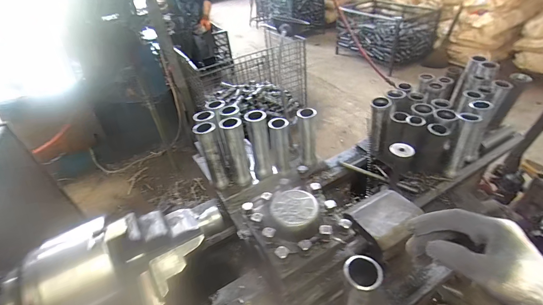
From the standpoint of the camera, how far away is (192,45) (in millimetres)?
2574

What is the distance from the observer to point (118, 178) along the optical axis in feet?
7.693

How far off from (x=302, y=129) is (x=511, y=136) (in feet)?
2.266

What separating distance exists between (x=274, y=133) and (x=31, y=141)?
84.62 inches

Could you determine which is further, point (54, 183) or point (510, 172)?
point (510, 172)

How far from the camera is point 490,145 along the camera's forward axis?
0.903m

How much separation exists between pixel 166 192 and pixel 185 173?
0.889ft

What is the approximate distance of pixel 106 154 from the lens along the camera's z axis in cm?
227.7

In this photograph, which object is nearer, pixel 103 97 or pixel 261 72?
pixel 103 97

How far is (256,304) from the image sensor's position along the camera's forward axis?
0.557 meters

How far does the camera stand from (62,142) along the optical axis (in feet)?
6.771

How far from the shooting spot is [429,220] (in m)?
0.318

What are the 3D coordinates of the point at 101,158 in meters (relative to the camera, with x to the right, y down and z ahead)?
(-1.430, 0.052, 2.272)

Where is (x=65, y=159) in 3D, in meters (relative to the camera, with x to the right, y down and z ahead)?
(-1.576, 0.057, 2.069)

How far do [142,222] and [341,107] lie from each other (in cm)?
223.9

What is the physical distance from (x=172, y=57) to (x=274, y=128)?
170.2cm

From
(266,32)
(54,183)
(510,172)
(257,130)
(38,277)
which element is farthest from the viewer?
(266,32)

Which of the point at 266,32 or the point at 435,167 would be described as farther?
the point at 266,32

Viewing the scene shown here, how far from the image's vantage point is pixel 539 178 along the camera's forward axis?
3.126 feet

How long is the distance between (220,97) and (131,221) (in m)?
1.932

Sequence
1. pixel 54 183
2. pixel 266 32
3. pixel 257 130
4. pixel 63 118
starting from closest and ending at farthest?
pixel 257 130, pixel 54 183, pixel 63 118, pixel 266 32

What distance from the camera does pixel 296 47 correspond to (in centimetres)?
215.3

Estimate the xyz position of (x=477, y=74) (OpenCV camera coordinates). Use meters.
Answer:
(0.677, -0.256, 0.889)
